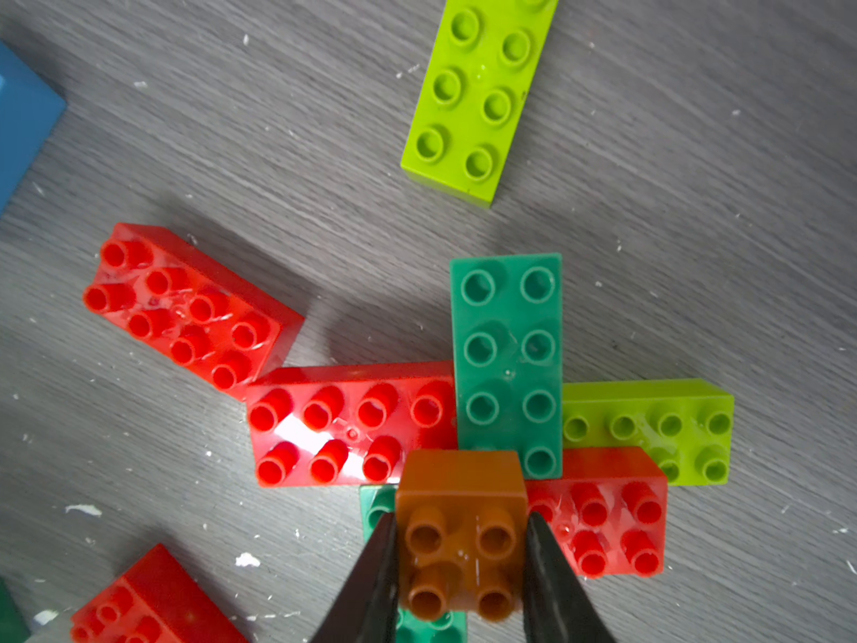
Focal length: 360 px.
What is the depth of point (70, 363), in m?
0.152
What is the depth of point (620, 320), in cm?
14.0
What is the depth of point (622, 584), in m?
0.157
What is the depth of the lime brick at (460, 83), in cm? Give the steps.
Actual size ≈ 3.1 cm
Opposite edges: (426, 72), (523, 104)
Size in the image = √((523 - 426)² + (104 - 72)²) = 102 px
Depth = focal length · actual size / size in the image = 360 · 3.1 / 102 = 10.9 cm
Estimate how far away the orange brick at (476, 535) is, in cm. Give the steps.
Actual size ≈ 2.8 cm
Opposite edges: (399, 535), (524, 535)
Size in the image = 524 - 399 = 125 px
Depth = focal length · actual size / size in the image = 360 · 2.8 / 125 = 8.1 cm
